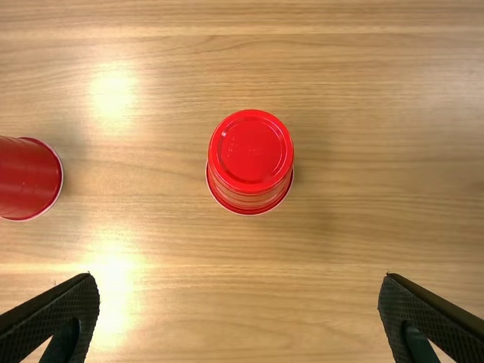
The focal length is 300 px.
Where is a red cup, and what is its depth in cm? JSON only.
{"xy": [251, 149], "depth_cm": 21.5}
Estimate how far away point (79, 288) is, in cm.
8.5
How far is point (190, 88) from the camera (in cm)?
33.8
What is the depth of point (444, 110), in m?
0.327
